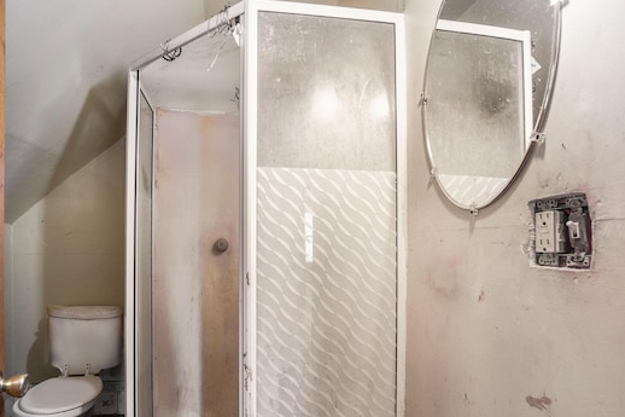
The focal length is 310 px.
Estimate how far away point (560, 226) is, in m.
0.518
